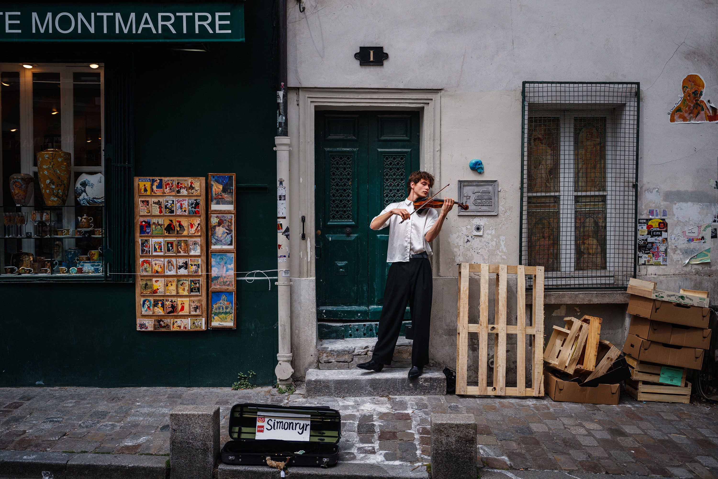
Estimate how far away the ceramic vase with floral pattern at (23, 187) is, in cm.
574.6
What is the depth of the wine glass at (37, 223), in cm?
573.8
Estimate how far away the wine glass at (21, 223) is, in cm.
573.8
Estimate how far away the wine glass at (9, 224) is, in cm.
572.7
